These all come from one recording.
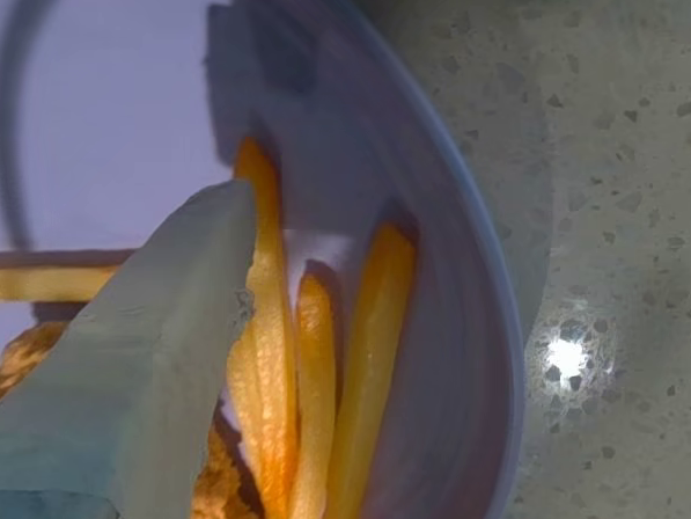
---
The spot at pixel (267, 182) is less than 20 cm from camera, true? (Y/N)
Y
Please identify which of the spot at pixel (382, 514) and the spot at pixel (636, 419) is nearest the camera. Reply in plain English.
The closer one is the spot at pixel (636, 419).
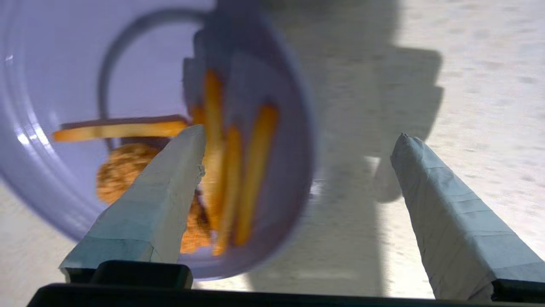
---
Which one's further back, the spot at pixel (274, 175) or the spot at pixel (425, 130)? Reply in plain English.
Looks like the spot at pixel (274, 175).
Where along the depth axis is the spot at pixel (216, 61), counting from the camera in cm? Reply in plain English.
13.2 cm or so.
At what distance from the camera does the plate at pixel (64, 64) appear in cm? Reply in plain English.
That's 14.4 cm.
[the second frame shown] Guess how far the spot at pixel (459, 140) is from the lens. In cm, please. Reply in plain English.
Somewhere near 13.1 cm.
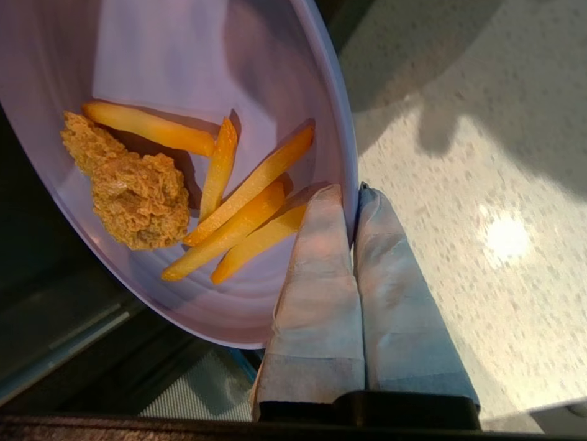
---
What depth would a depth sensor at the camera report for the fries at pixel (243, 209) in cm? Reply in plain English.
Estimated at 16.8 cm.
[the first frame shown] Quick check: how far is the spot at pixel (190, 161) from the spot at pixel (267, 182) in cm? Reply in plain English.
Somewhere around 1.8 cm.
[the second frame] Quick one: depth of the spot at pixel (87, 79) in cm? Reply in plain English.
Looks like 14.7 cm.
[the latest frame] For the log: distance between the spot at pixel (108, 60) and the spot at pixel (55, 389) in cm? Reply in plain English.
My estimate is 19.8 cm.
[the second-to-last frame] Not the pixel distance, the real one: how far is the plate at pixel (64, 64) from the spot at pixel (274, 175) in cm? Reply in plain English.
The distance is about 12.7 cm.
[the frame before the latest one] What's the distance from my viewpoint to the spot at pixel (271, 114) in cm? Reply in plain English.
13.9 cm from the camera.
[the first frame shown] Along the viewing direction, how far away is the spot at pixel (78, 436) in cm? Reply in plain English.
The depth is 8.0 cm.
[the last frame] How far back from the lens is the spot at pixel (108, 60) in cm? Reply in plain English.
Approximately 18.7 cm.
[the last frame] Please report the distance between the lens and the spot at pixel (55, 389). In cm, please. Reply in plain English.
Around 24.8 cm.
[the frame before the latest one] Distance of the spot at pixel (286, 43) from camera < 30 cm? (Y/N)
Y
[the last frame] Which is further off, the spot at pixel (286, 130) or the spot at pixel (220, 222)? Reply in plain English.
The spot at pixel (220, 222) is the farther one.
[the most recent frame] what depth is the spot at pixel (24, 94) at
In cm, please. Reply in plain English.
About 19.6 cm from the camera.
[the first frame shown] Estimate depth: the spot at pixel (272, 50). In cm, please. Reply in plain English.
Around 13.4 cm.
